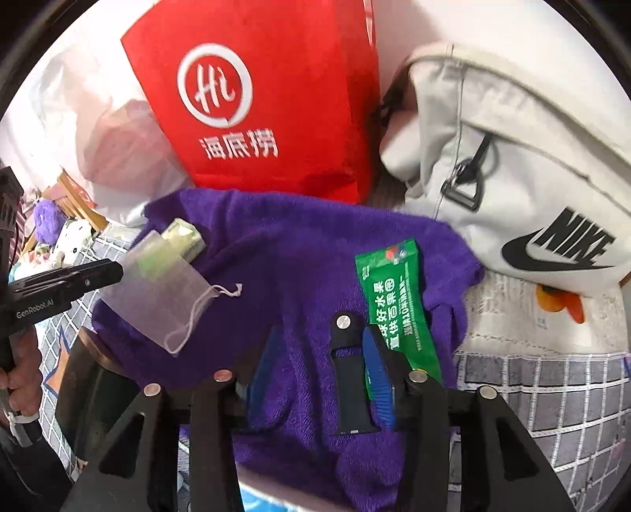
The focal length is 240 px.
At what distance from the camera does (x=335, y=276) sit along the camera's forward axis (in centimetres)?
20.8

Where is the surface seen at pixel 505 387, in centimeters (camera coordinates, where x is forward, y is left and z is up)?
(12.9, -14.2, -9.2)

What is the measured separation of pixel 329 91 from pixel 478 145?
112mm

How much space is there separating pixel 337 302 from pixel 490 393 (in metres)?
0.142

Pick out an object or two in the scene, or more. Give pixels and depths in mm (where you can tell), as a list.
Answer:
- red paper bag (268, 99): 152 mm
- purple towel (284, 268): 218 mm
- green tissue pack (182, 236): 226 mm
- grey checked bedcover (552, 394)
- white Nike bag (521, 166)
- grey mesh drawstring pouch (158, 292)

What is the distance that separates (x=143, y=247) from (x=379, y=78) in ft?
0.967

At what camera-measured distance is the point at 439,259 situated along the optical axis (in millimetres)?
167

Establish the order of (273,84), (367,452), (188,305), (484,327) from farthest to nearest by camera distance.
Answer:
1. (188,305)
2. (484,327)
3. (273,84)
4. (367,452)

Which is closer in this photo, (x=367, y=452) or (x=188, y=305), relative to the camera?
(x=367, y=452)

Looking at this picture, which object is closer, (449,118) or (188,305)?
(449,118)

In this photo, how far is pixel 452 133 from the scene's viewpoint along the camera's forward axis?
142mm

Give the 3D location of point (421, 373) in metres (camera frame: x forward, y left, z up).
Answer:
(0.075, -0.036, -0.038)

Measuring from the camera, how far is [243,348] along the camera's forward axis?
181 millimetres

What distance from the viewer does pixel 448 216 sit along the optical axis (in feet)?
0.565

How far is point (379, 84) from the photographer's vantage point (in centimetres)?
19.0

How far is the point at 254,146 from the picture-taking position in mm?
197

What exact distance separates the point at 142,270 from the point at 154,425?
7.44 inches

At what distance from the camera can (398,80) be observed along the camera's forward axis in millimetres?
162
